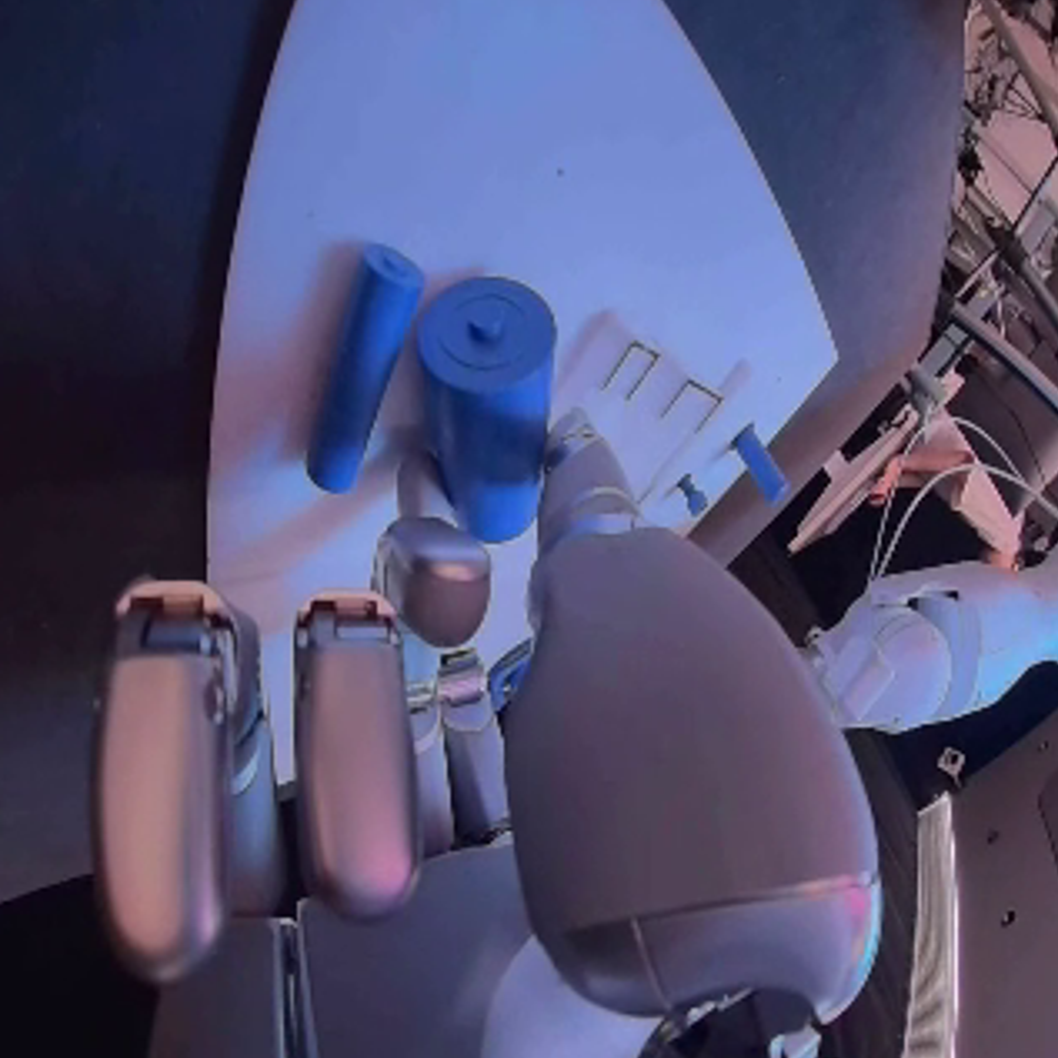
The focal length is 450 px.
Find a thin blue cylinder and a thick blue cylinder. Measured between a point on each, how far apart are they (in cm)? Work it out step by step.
Thin blue cylinder: pixel (365, 365), depth ≈ 9.0 cm
Thick blue cylinder: pixel (485, 395), depth ≈ 9.7 cm
Gap in the image plane ≈ 2.6 cm
Depth gap = 9.7 − 9.0 = 0.7 cm
Total distance = √(gap in the image plane² + depth gap²) = √(2.6² + 0.7²) = 2.7 cm
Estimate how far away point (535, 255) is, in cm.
10.9
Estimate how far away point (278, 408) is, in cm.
10.0
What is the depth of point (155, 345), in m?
0.07
